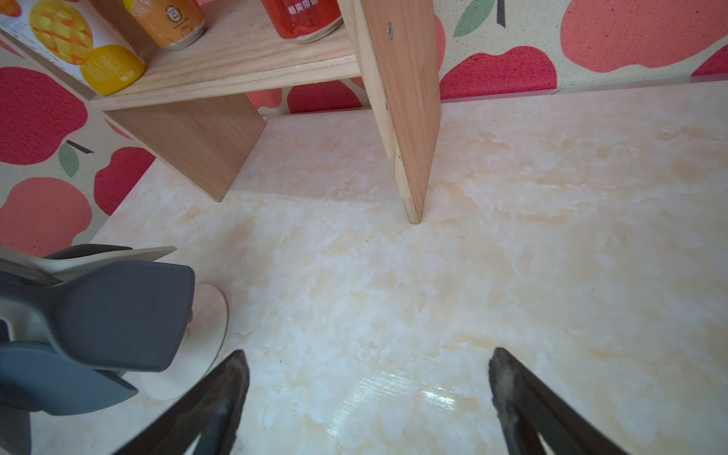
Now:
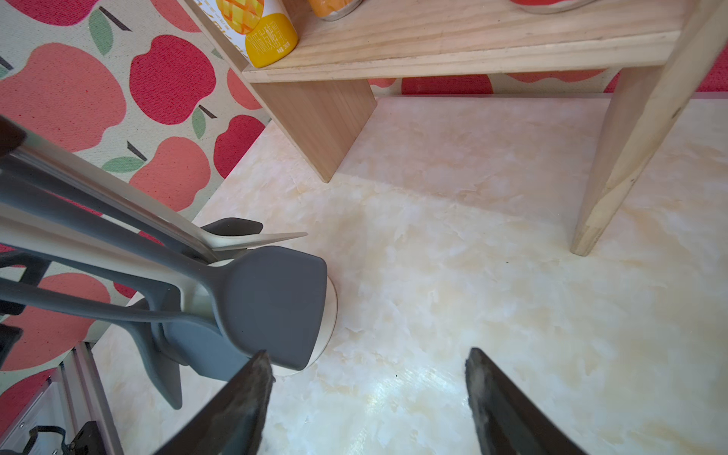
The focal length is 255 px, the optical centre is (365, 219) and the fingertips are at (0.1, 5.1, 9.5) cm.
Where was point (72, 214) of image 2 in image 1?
out of view
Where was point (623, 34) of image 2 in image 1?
[332, 57]
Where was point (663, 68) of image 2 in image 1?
[362, 78]
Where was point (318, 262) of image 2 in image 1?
[183, 270]
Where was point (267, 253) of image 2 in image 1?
[118, 268]
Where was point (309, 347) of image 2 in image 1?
[171, 348]
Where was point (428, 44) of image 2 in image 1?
[234, 68]
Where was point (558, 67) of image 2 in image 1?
[311, 80]
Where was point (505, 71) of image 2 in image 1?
[286, 85]
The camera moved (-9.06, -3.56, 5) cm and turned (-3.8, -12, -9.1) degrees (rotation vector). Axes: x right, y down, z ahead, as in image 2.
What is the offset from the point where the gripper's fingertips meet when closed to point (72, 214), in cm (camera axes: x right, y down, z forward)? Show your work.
In image 1: out of view, so can't triangulate
Estimated depth ~ 14.7 cm
Right of the camera = (x - centre x) * depth / focal length = (72 - 365) * 14.7 / 255 = -16.9 cm
Down from the camera = (y - centre y) * depth / focal length = (214 - 219) * 14.7 / 255 = -0.3 cm
Offset = (right, down, depth) - fingertips = (-16.9, -0.3, 14.7) - (0.1, 5.1, 9.5) = (-17.0, -5.4, 5.2) cm
Between the fingers? no
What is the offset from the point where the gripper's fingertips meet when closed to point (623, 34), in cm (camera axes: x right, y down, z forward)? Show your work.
In image 1: (332, 57)
Lens distortion: small
Without the rotation = (332, 57) rotated by (3.8, 12, 9.1) degrees = (414, 32)
Shift in x = 414 - 623 = -209 px
Pixels from centre = 414 - 365 = 49 px
Depth = (focal length * move right - pixels from centre * move ahead) / shift = (255 * (-9.06) - 49 * 5) / (-209) = (-2310.3 - 245) / (-209) = -2555.3 / (-209) = 12.2 cm
Right of the camera ~ 12.4 cm
Down from the camera ~ -8.3 cm
Offset = (right, down, depth) - fingertips = (12.4, -8.3, 12.2) - (0.1, 5.1, 9.5) = (12.3, -13.4, 2.7) cm
Between the fingers? no
